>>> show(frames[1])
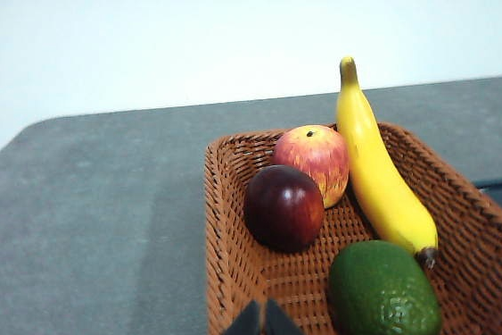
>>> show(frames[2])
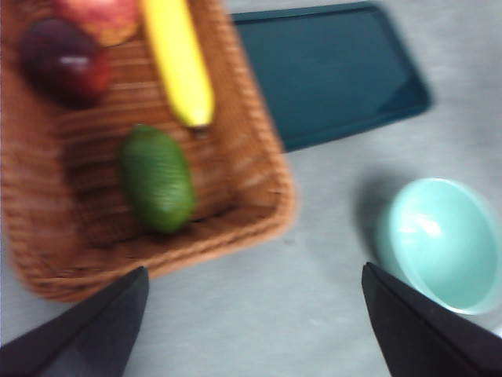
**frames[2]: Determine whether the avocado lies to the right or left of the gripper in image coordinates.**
left

